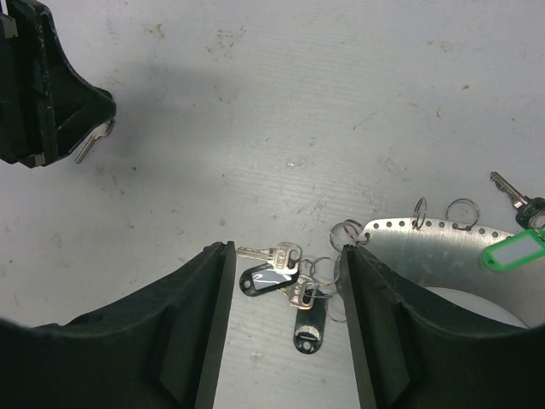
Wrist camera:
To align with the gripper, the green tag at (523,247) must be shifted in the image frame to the left.
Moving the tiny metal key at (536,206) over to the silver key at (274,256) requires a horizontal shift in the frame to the left.
